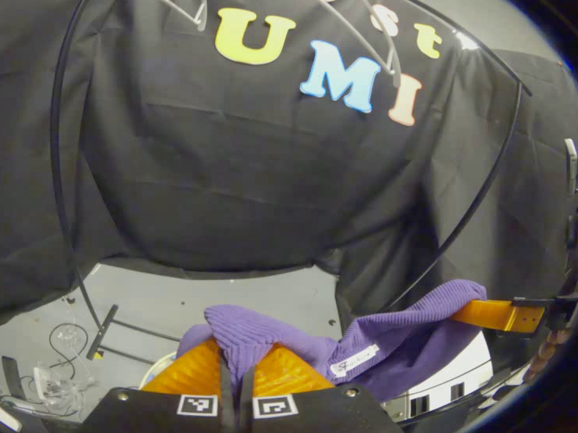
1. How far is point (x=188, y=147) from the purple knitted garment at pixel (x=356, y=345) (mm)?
942 mm
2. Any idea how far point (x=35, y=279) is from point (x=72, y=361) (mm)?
432 mm
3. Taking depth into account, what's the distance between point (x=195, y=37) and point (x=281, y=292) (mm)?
1381 mm
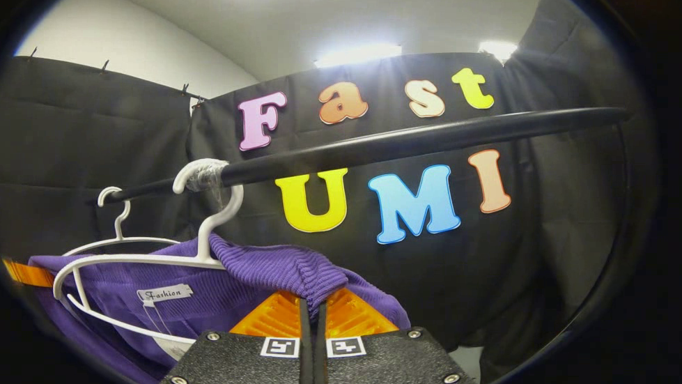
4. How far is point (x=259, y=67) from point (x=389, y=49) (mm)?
1676 mm
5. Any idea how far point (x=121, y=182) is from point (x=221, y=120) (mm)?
621 mm
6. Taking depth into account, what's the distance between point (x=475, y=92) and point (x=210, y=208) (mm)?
1402 mm
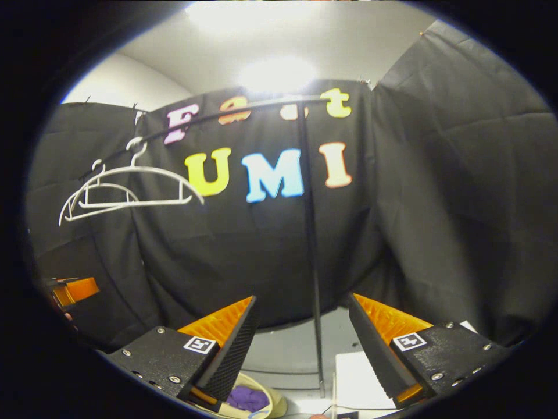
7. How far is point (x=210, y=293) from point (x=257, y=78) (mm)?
1760 mm
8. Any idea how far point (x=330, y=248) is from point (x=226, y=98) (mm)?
1340 mm
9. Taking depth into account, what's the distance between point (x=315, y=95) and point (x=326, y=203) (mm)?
827 mm
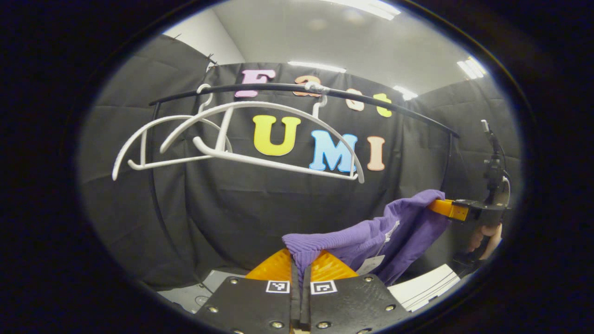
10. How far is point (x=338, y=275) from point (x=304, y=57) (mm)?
3294 mm
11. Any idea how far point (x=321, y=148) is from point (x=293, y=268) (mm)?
920 mm
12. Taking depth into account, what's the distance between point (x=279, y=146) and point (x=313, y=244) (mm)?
916 mm
